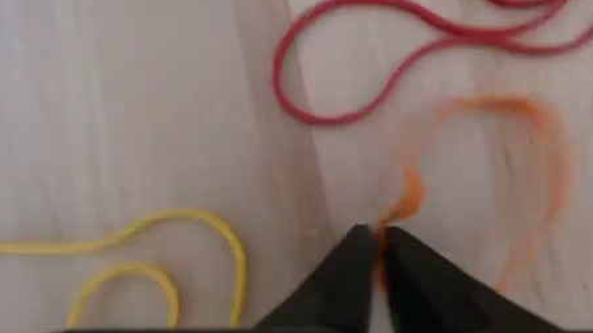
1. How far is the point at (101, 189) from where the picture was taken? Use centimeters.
approximately 10.6 centimeters
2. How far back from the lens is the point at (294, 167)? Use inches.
approximately 4.2 inches
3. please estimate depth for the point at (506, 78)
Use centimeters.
approximately 11.1 centimeters
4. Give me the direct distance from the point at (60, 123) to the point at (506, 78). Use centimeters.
approximately 11.3 centimeters
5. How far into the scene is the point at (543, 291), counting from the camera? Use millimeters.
approximately 108 millimeters
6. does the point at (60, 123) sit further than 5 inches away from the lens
no
